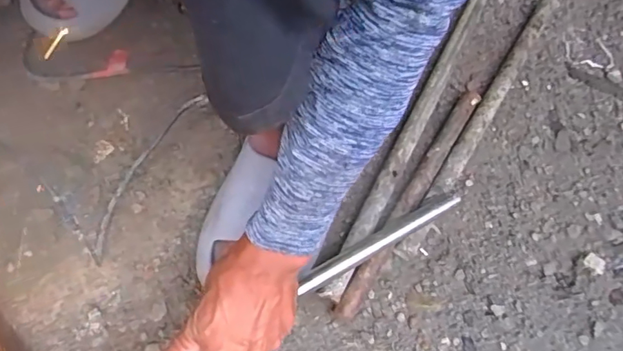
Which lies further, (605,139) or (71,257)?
(605,139)

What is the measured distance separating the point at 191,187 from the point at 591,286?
1.435 ft

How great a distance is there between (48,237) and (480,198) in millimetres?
462

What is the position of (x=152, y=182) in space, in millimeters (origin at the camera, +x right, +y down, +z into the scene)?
(-173, 7, 536)

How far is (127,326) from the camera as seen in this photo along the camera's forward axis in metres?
0.489

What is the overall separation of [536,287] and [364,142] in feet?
0.979

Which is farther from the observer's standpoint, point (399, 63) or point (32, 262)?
point (32, 262)

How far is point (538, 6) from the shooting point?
622 millimetres

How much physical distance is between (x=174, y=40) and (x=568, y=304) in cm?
53.2

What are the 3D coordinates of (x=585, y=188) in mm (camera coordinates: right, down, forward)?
(309, 15, 556)

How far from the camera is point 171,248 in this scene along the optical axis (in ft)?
1.695

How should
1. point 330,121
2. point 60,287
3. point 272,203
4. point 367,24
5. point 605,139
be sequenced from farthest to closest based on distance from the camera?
1. point 605,139
2. point 60,287
3. point 272,203
4. point 330,121
5. point 367,24

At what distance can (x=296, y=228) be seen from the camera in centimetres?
37.7

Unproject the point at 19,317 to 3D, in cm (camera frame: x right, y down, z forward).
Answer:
(-28.6, 13.8, 48.3)

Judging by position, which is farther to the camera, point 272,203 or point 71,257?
point 71,257

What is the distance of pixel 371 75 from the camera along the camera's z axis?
314 millimetres

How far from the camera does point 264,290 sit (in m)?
0.403

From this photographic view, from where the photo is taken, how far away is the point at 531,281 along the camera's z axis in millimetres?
519

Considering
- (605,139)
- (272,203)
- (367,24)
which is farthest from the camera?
(605,139)

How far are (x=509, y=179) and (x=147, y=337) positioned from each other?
0.425m

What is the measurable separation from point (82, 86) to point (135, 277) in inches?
9.21

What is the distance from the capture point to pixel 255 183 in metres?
0.477

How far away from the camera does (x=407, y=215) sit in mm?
516
